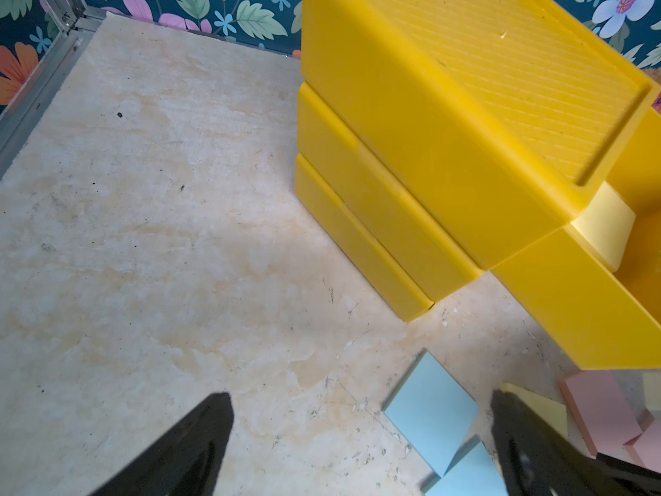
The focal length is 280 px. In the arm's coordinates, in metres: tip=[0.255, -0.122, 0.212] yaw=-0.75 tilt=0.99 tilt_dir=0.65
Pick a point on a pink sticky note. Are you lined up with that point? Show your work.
Pink sticky note: at (598, 405)
Spot straight below the gripper: (314, 410)
Error right in the picture ≈ 0.343 m
Error up in the picture ≈ 0.002 m
Picture right, in the arm's axes = (cos(yaw), sin(yaw)) = (cos(-0.75), sin(-0.75)) = (0.732, -0.682)
Picture up, in the arm's axes = (-sin(yaw), cos(yaw)) = (0.682, 0.732)
Move = error right × picture right + error up × picture up = 0.343 × (0.732, -0.682) + 0.002 × (0.682, 0.732) = (0.252, -0.232) m
New position = tip + move = (0.255, -0.122) + (0.252, -0.232) = (0.507, -0.354) m
Length of the move = √(0.252² + (-0.232)²) = 0.343 m
Lined up (within 0.02 m)? 0.343 ≥ 0.02, so no
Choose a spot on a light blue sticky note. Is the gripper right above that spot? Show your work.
Light blue sticky note: at (433, 410)
Spot straight below the gripper: (314, 410)
Error right in the picture ≈ 0.120 m
Error up in the picture ≈ -0.001 m
Picture right, in the arm's axes = (cos(yaw), sin(yaw)) = (cos(-0.75), sin(-0.75)) = (0.732, -0.682)
Picture up, in the arm's axes = (-sin(yaw), cos(yaw)) = (0.682, 0.732)
Move = error right × picture right + error up × picture up = 0.120 × (0.732, -0.682) + (-0.001) × (0.682, 0.732) = (0.087, -0.083) m
New position = tip + move = (0.255, -0.122) + (0.087, -0.083) = (0.342, -0.205) m
Length of the move = √(0.087² + (-0.083)²) = 0.120 m
Lined up (within 0.02 m)? 0.120 ≥ 0.02, so no
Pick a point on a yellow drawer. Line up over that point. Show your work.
Yellow drawer: at (422, 246)
Spot straight below the gripper: (314, 410)
Error right in the picture ≈ 0.066 m
Error up in the picture ≈ 0.107 m
Picture right, in the arm's axes = (cos(yaw), sin(yaw)) = (cos(-0.75), sin(-0.75)) = (0.732, -0.682)
Picture up, in the arm's axes = (-sin(yaw), cos(yaw)) = (0.682, 0.732)
Move = error right × picture right + error up × picture up = 0.066 × (0.732, -0.682) + 0.107 × (0.682, 0.732) = (0.121, 0.033) m
New position = tip + move = (0.255, -0.122) + (0.121, 0.033) = (0.376, -0.089) m
Length of the move = √(0.121² + 0.033²) = 0.125 m
Lined up to begin with (within 0.02 m)? 0.125 ≥ 0.02, so no
